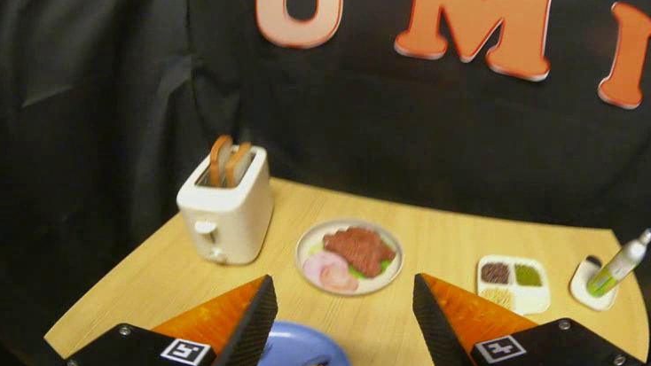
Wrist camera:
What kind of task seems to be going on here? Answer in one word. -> Cooking
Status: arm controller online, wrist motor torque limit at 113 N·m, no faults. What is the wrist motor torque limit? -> 113 N·m
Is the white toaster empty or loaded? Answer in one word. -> Loaded
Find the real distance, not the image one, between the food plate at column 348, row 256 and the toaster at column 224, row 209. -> 22.4 centimeters
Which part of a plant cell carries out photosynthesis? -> The chloroplast
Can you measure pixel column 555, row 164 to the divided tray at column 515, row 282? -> 39.3 centimeters
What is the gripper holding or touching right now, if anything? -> The gripper does not appear to be holding anything.
